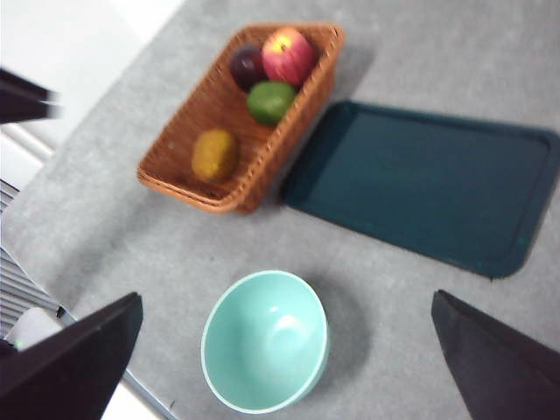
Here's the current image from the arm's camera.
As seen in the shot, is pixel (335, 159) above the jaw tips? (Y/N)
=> Y
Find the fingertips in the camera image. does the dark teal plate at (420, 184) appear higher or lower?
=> higher
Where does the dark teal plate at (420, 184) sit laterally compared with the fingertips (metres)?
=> right by 0.14 metres
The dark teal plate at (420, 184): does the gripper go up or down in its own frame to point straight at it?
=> down
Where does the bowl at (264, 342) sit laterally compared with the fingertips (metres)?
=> left by 0.02 metres
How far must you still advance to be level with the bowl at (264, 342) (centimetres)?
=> 21 centimetres
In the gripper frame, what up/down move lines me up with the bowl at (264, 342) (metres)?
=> down by 0.19 metres
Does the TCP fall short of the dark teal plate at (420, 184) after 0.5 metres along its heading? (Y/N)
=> N
